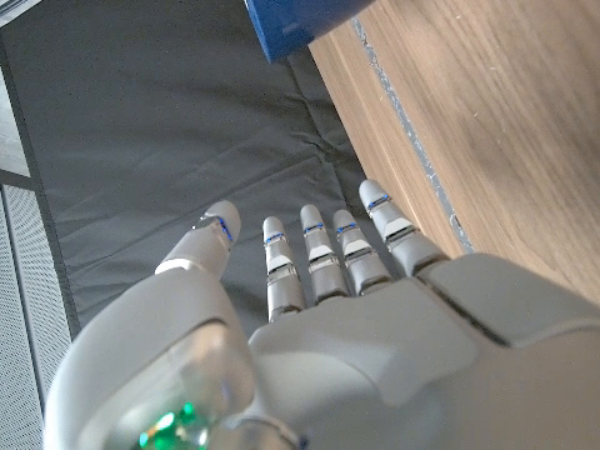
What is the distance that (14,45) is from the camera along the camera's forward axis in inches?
29.88

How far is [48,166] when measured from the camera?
72.4 centimetres

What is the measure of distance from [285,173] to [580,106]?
0.513 metres

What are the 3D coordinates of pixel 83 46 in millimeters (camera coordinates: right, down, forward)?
(-584, -440, 714)

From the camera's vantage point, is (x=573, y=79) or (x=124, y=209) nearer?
(x=573, y=79)

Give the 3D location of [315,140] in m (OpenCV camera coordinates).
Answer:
(0.031, -0.165, 0.603)

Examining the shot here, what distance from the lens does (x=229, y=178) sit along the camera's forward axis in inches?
24.90

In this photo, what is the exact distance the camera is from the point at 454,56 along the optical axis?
184mm

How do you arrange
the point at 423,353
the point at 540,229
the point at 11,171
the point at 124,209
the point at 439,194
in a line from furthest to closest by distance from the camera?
the point at 11,171 → the point at 124,209 → the point at 439,194 → the point at 540,229 → the point at 423,353

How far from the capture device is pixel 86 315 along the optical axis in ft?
2.263

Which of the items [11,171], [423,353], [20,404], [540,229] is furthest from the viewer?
[11,171]

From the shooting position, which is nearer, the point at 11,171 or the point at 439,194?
the point at 439,194

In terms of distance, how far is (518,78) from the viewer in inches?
5.74

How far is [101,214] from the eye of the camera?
68.9 cm

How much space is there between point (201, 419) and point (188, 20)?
0.823 m

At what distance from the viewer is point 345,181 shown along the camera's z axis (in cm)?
59.0

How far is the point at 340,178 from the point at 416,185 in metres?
0.273

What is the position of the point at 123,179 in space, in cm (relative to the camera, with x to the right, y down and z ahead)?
(-45.4, -10.7, 68.1)

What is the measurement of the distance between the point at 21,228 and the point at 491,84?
1.853 metres

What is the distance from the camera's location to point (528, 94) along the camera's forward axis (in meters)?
0.144

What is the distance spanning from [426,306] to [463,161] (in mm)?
193

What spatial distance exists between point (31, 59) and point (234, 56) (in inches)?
24.61

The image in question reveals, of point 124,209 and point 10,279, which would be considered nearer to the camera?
point 124,209
